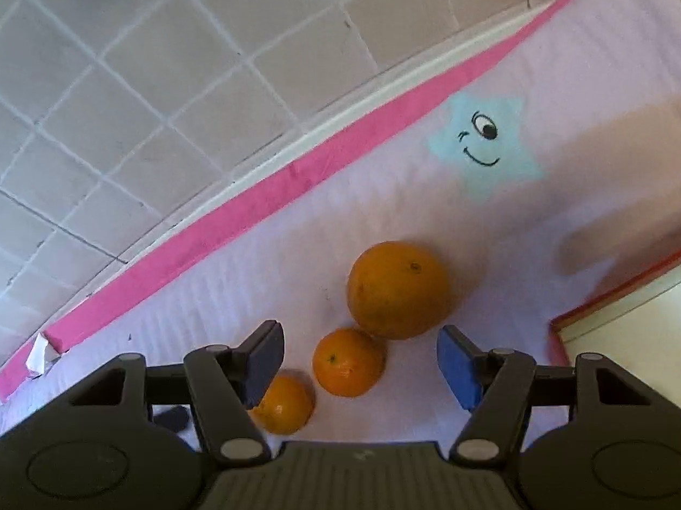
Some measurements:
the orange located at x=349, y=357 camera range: 217 mm
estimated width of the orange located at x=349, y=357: 40 mm
